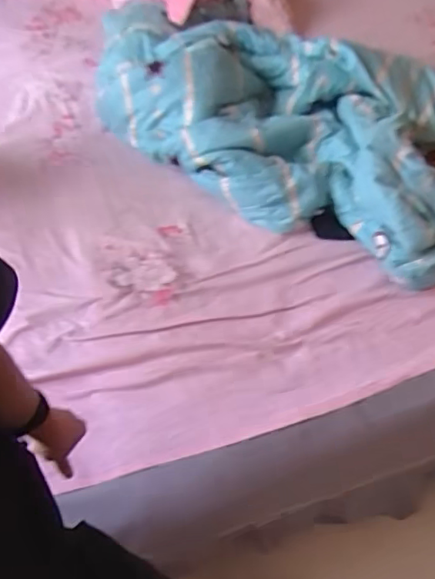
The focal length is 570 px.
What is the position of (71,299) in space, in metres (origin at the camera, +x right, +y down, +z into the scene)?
(-0.292, 0.020, 1.139)

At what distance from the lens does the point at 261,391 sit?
1035 mm

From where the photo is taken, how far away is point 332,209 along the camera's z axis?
125.2 centimetres

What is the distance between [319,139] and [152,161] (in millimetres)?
378

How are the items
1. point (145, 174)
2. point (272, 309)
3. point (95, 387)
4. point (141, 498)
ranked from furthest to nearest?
1. point (145, 174)
2. point (272, 309)
3. point (95, 387)
4. point (141, 498)

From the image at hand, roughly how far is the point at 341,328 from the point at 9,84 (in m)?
1.020

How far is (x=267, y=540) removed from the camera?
1.228 m

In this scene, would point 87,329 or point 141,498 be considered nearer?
point 141,498

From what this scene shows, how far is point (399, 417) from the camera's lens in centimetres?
101.3

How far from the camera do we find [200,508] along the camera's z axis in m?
0.933

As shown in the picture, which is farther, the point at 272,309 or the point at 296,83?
the point at 296,83

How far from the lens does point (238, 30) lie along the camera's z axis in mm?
1307

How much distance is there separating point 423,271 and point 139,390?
1.962ft

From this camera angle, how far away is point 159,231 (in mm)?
1241

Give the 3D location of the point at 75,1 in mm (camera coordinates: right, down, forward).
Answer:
(-385, -779, 1544)

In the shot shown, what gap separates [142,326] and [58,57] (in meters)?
0.801

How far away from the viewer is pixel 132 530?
2.945 feet

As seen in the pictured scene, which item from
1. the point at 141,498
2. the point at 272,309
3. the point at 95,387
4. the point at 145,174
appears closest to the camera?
the point at 141,498

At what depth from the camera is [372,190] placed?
1.154 metres

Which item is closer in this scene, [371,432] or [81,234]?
[371,432]

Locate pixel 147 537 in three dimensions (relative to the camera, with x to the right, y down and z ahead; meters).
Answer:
(-0.112, 0.397, 0.901)

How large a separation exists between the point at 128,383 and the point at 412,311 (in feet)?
1.882

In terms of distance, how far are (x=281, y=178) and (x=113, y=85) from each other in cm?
45.6
